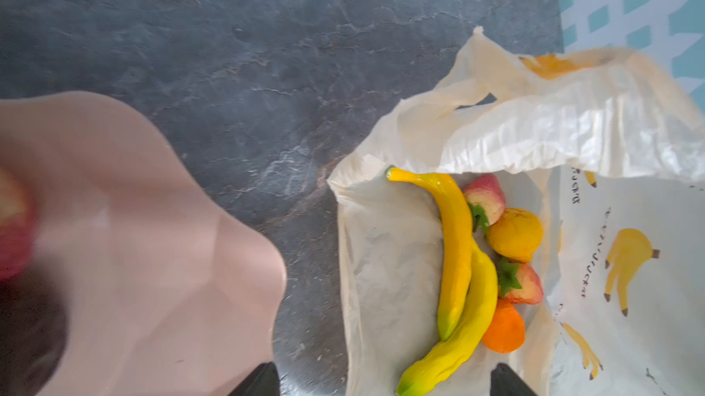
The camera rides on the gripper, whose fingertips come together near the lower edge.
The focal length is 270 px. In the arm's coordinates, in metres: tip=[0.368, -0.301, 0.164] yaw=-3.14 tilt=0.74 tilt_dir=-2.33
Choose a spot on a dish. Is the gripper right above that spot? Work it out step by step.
Dish: at (162, 267)
Going straight down, the gripper lands at: (281, 302)
Gap right in the picture: about -0.076 m
Gap up in the picture: about 0.032 m
Picture right, in the arm's axes = (cos(yaw), sin(yaw)) = (cos(-3.14), sin(-3.14)) = (-1.000, -0.002)
Picture up, in the arm's axes = (-sin(yaw), cos(yaw)) = (0.002, -1.000)
Move = gap right * picture right + gap up * picture up = -0.076 * (-1.000, -0.002) + 0.032 * (0.002, -1.000) = (0.076, -0.032) m
New position = tip + move = (0.368, -0.301) + (0.076, -0.032) = (0.444, -0.333) m
Length of the move = sqrt(0.076^2 + (-0.032)^2) = 0.082 m
Lined up (within 0.02 m)? 0.082 >= 0.02, so no
